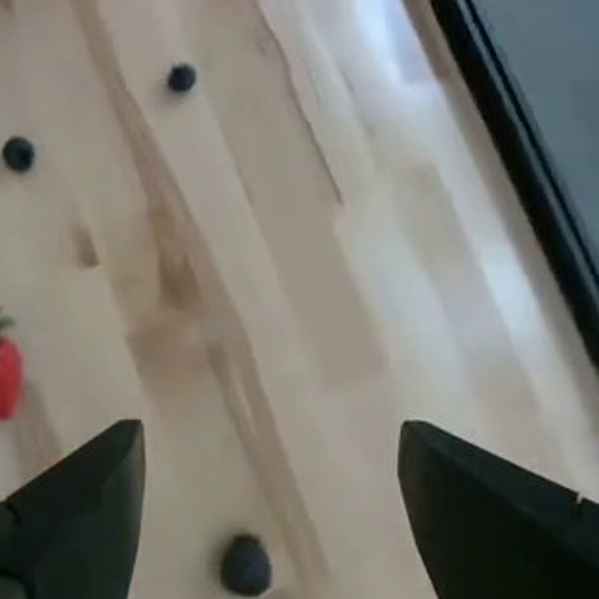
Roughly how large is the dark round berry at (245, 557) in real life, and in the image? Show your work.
True span ≈ 2.8 cm
Edge pixels: (245, 533), (245, 598)
Apparent span = 598 - 533 = 65 px
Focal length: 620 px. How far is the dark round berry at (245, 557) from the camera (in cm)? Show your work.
Distance = focal length · true span / apparent span = 620 · 2.8 / 65 = 26.7 cm
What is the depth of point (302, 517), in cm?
30.4
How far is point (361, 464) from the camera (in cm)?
32.1
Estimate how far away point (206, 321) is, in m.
0.313
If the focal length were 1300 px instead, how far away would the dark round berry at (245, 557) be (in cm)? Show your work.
Distance = focal length · true span / apparent span = 1300 · 2.8 / 65 = 56.0 cm
